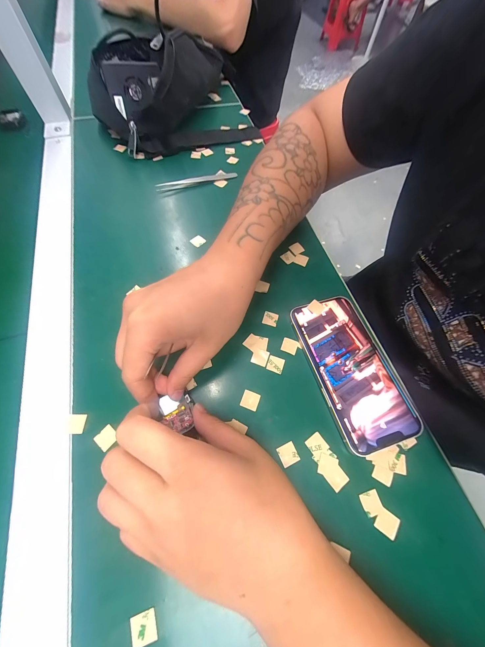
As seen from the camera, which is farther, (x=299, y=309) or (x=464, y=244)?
(x=299, y=309)

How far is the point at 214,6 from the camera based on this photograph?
578mm

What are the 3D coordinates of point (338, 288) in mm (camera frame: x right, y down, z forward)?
(111, -40, 276)

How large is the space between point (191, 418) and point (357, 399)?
0.146m

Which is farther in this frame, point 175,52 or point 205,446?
point 175,52

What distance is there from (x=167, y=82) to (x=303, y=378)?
16.45 inches

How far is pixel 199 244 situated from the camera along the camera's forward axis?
296 millimetres

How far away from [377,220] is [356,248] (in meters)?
0.217

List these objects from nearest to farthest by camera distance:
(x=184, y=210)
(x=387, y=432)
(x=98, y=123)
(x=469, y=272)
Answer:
(x=469, y=272)
(x=387, y=432)
(x=184, y=210)
(x=98, y=123)

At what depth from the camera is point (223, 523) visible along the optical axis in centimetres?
12.6

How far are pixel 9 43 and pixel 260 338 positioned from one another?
23.62 inches

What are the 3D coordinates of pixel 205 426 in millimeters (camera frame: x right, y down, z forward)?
(-29, 79, 183)

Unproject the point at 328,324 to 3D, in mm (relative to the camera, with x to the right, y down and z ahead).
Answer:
(89, 1, 248)

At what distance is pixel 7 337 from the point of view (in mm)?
801

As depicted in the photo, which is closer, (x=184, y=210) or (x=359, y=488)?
(x=359, y=488)

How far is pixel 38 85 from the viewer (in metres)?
0.438

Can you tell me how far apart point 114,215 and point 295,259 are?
0.810 ft

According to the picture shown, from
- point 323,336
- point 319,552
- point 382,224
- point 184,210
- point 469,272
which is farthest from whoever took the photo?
point 382,224

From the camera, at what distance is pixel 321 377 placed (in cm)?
22.2

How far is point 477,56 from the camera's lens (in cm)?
16.2

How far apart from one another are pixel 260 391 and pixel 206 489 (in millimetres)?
103

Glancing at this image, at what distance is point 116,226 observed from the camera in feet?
1.035

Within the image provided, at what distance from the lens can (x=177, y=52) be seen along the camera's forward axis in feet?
1.140
